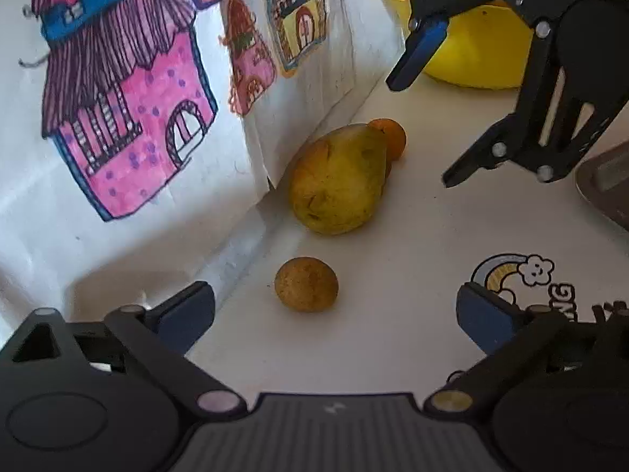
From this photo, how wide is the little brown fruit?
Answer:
Approximately 0.030 m
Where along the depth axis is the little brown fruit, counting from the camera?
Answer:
Approximately 0.176 m
